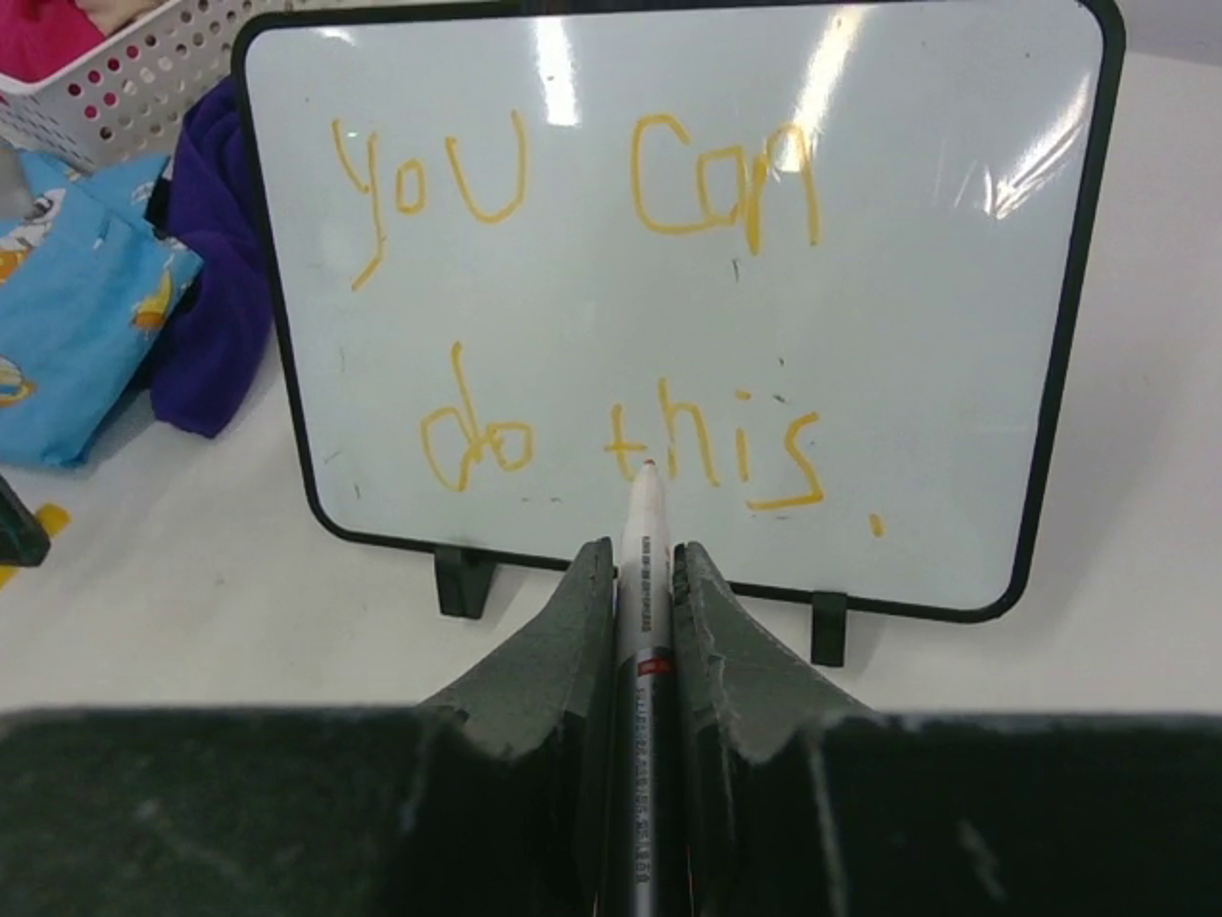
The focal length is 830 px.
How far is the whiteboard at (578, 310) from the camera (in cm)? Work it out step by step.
True span ≈ 29.6 cm
Edge pixels: (279, 310), (1075, 310)
Span in pixels = 1075 - 279 = 796 px
Depth = focal length × true span / span in pixels = 830 × 29.6 / 796 = 30.9 cm
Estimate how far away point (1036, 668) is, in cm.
33.0
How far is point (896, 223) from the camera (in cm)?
26.6
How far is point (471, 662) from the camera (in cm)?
35.6
